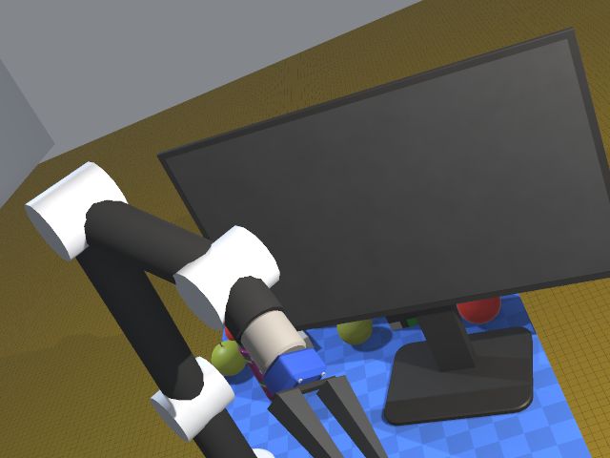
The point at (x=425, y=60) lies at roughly 177.7 inches from the camera.
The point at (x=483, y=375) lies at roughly 44.2 inches from the camera.
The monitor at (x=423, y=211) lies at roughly 39.1 inches from the camera.
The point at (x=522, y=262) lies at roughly 39.5 inches from the camera.
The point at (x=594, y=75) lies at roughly 137.2 inches from the camera.
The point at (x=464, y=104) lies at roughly 35.2 inches from the camera.
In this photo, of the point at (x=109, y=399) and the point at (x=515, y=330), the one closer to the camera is the point at (x=515, y=330).
